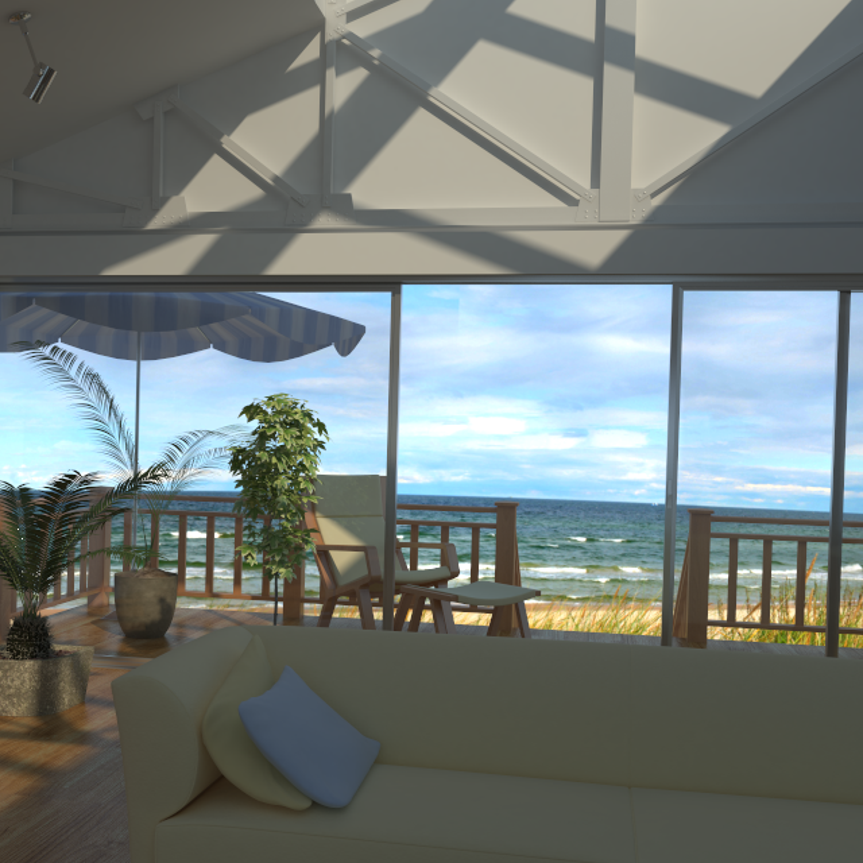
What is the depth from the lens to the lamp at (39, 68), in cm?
484.0
